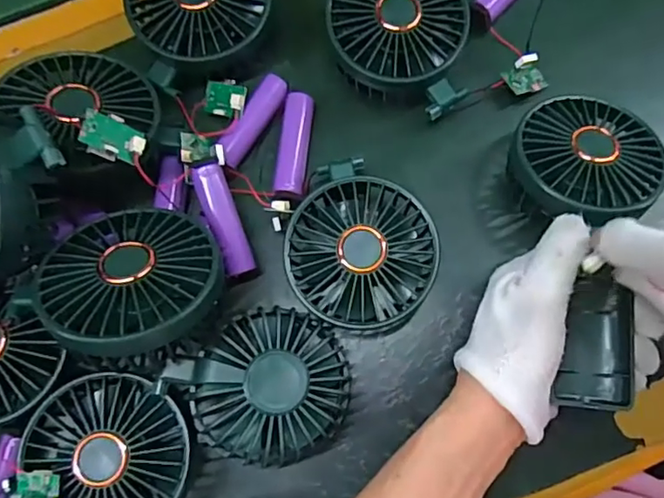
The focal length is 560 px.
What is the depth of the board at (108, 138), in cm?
29.3
